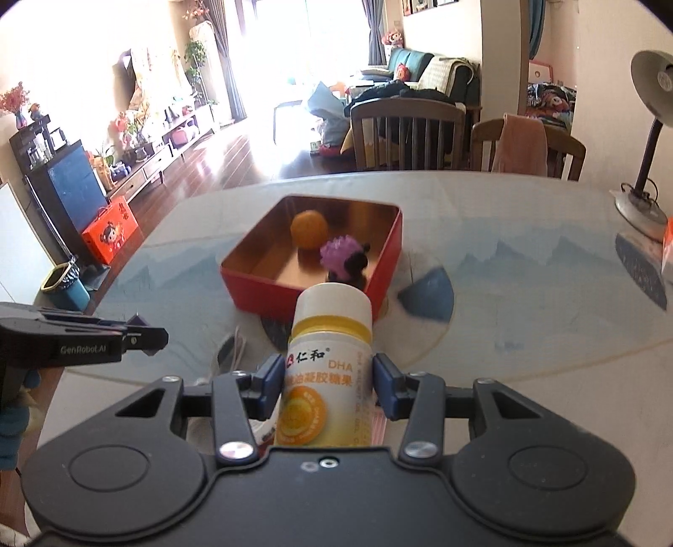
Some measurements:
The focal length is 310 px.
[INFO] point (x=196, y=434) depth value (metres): 0.26
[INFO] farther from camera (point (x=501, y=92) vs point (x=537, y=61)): point (x=537, y=61)
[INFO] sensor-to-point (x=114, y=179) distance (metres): 2.07
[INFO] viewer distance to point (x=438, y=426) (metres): 0.07
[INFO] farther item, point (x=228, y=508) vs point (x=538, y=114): point (x=538, y=114)
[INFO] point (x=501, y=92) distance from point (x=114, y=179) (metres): 3.00
